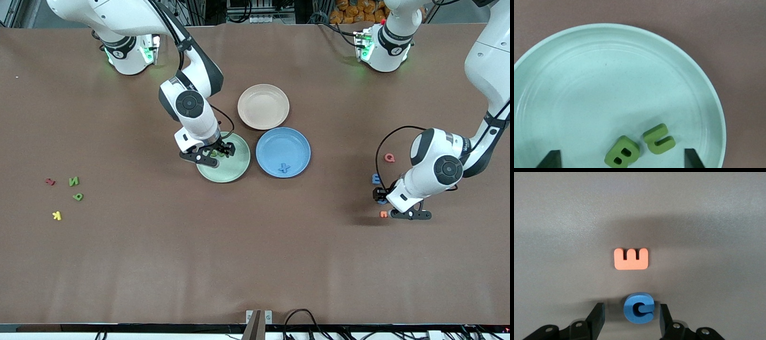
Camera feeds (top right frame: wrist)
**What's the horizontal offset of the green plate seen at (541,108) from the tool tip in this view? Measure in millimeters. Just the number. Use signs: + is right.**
-78

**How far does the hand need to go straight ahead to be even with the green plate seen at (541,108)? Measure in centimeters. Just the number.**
3.9

